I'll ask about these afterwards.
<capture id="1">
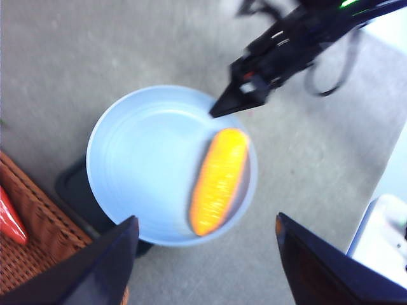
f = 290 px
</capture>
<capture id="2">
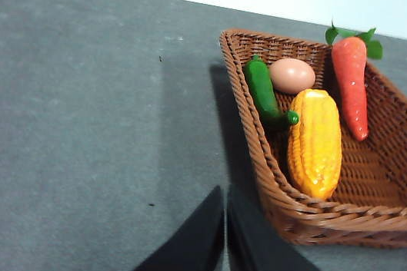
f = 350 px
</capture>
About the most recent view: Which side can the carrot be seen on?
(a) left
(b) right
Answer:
b
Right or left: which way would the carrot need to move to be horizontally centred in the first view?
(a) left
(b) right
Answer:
b
